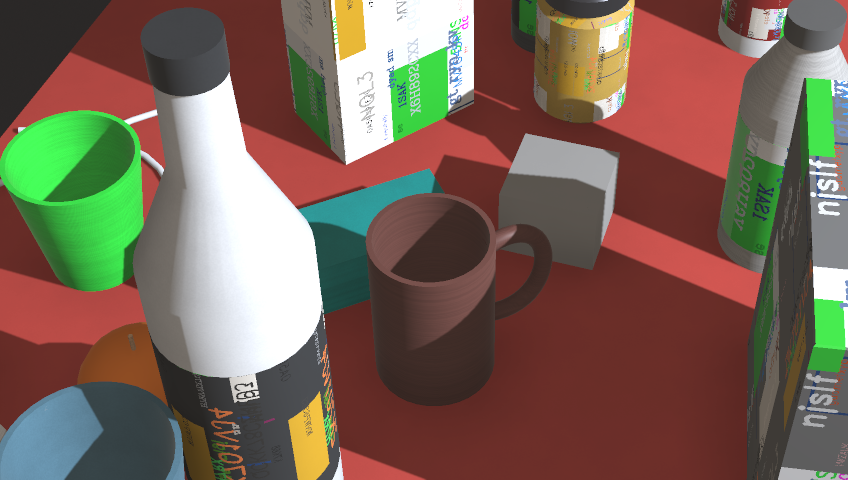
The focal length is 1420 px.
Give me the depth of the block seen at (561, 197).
About 80.9 cm
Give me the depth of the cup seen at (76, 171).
About 83.7 cm
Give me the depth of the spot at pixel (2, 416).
About 76.9 cm
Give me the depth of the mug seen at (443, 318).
About 71.4 cm
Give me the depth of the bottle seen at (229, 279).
About 56.0 cm
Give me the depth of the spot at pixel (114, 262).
About 81.6 cm
